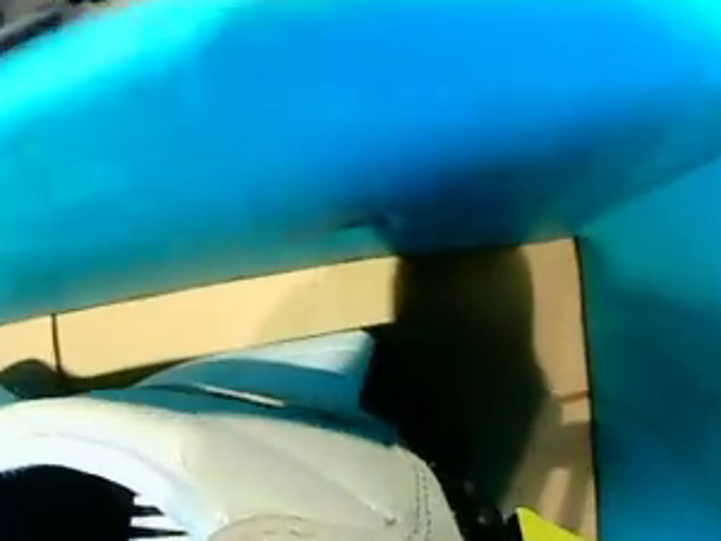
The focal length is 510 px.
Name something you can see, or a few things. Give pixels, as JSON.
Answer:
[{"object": "grey-and-white sneaker", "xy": [305, 532]}]

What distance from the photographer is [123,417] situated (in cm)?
8.1

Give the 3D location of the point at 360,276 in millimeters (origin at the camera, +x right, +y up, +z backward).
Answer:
(0, -2, -175)

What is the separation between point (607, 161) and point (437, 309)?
0.10 m

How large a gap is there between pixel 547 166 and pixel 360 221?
0.151 feet

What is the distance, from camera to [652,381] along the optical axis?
114mm

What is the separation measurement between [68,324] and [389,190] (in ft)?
0.53

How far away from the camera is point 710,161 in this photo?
0.08 meters

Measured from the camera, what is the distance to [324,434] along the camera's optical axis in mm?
82

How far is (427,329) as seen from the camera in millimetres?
171

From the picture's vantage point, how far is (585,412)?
0.16m

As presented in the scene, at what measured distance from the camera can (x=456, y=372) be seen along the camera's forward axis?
0.17m

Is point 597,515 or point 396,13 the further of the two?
point 597,515

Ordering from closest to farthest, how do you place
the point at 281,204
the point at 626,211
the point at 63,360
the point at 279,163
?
the point at 279,163 < the point at 281,204 < the point at 626,211 < the point at 63,360

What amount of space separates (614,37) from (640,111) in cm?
2.2

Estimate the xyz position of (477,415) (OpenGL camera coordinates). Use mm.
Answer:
(40, -50, -167)

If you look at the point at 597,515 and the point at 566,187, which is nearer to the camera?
the point at 566,187

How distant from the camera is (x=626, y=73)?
51 millimetres
